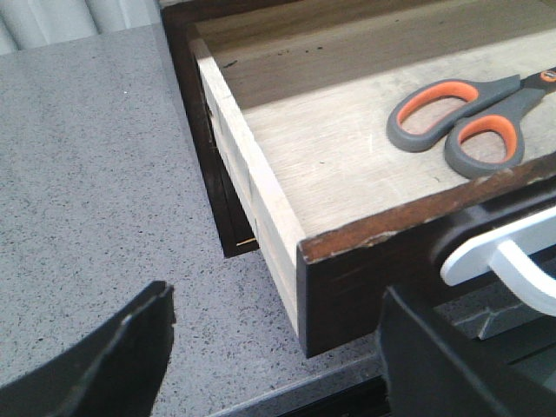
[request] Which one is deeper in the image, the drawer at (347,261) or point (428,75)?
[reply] point (428,75)
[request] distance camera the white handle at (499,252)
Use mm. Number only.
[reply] 160
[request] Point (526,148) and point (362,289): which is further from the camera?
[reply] point (526,148)
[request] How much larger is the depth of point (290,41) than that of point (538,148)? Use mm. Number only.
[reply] 61
